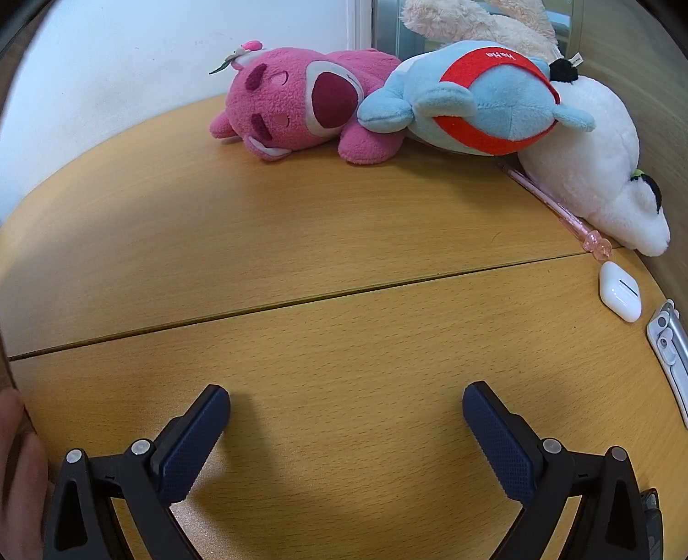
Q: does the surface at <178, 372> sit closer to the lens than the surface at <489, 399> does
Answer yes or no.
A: no
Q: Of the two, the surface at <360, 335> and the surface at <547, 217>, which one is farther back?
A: For the surface at <360, 335> versus the surface at <547, 217>, the deeper object is the surface at <547, 217>.
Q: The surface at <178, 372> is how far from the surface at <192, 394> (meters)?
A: The surface at <192, 394> and the surface at <178, 372> sit about 0.015 metres from each other.
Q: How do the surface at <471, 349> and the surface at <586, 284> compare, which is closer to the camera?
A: Of the surface at <471, 349> and the surface at <586, 284>, the shallower in depth is the surface at <471, 349>.
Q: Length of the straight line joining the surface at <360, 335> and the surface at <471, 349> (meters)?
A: Straight-line distance, the surface at <360, 335> to the surface at <471, 349>: 0.055 metres.
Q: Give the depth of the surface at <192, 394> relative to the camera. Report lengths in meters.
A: The surface at <192, 394> has a depth from the camera of 0.110 metres.
